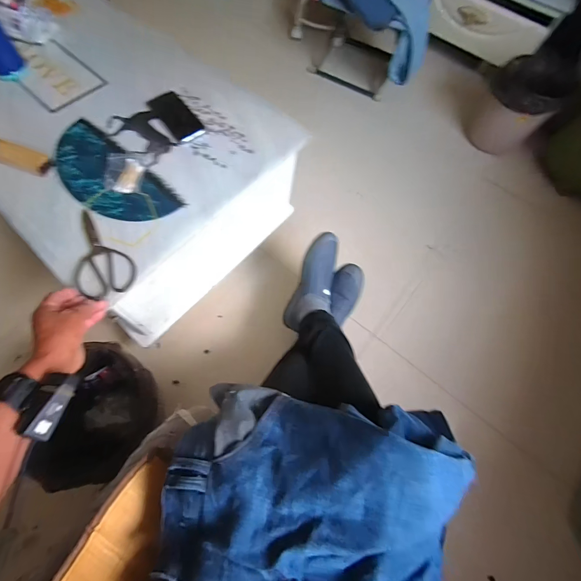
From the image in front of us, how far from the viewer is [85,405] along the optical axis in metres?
0.766

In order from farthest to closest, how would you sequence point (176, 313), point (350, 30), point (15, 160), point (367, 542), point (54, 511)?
1. point (350, 30)
2. point (176, 313)
3. point (15, 160)
4. point (54, 511)
5. point (367, 542)

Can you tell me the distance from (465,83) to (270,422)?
169.5cm

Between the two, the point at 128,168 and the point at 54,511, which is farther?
the point at 128,168

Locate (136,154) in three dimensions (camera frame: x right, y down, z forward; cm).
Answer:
(-34.5, -30.7, 65.5)

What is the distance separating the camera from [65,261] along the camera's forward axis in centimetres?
54.2

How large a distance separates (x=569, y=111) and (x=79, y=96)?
1.721 metres

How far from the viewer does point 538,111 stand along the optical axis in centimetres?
125.5

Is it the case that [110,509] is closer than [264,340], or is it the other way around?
[110,509]

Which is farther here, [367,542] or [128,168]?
[128,168]

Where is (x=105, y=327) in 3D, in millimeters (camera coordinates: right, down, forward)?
(-506, 94, 838)

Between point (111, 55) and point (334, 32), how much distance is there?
44.46 inches

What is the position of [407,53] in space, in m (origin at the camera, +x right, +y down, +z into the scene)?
(0.445, -0.923, 1.191)

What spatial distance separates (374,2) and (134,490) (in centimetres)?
156.7

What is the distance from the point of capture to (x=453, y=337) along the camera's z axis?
123.4 cm

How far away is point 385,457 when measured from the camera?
0.356 m

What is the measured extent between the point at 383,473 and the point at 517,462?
868 millimetres

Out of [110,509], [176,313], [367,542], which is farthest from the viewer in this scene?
[176,313]

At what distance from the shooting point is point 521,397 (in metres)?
1.122

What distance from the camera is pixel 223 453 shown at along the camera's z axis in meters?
0.406

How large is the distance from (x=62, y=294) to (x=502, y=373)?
1.278m

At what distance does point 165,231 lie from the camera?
59.6cm

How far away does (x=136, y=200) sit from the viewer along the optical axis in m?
0.612
